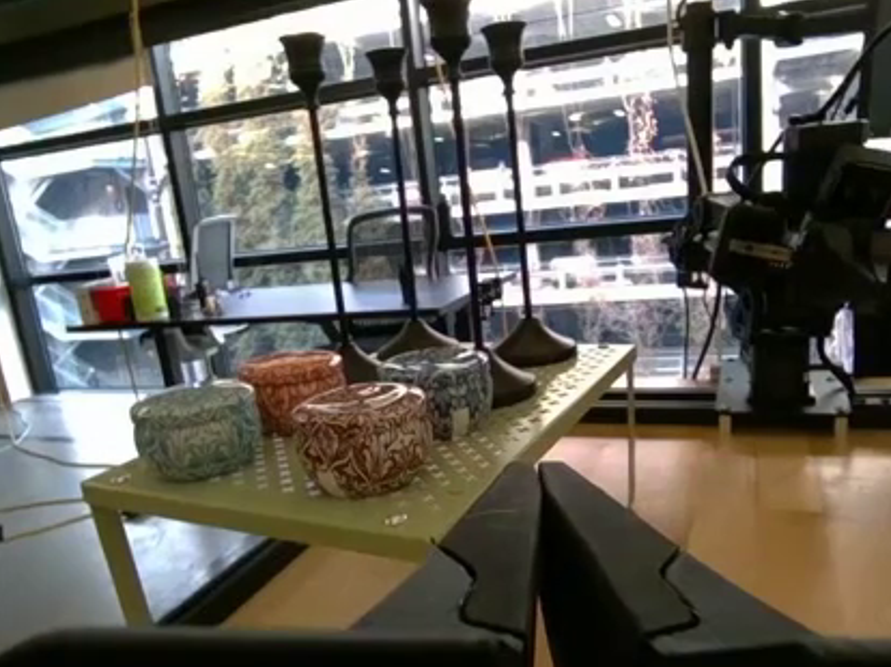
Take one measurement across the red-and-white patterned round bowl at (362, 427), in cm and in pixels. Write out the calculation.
Actual size ≈ 5.9 cm
Edges: (298, 451), (431, 429)
Size in pixels = √((431 - 298)² + (451 - 429)²) = 135 px
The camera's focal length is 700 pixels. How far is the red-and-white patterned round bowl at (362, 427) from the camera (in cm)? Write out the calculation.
Distance from the camera = focal length · actual size / size in pixels = 700 · 5.9 / 135 = 30.6 cm
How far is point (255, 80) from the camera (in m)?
3.449
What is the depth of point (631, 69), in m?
2.984
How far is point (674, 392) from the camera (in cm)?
78.8
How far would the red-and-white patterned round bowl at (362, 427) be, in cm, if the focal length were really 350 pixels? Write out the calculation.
Distance from the camera = focal length · actual size / size in pixels = 350 · 5.9 / 135 = 15.3 cm
